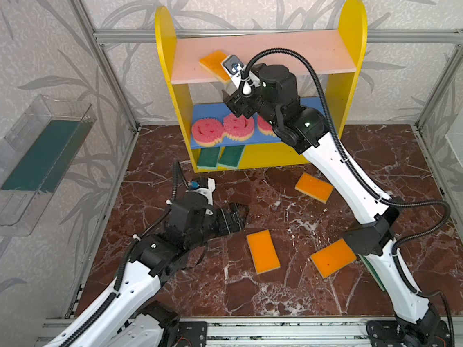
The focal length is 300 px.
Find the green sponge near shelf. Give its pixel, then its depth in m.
(208, 156), 1.097 m
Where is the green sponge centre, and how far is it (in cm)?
(230, 158), 109.5 cm
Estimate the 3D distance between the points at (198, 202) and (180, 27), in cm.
63.0
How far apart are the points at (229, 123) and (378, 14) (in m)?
0.58
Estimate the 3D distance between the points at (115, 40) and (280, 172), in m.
0.70
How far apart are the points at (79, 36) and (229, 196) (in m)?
0.68
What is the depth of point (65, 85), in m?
0.86
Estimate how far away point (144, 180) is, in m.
1.06
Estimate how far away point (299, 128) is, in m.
0.56
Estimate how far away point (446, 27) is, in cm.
96.8
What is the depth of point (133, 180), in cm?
106.7
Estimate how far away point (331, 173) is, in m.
0.57
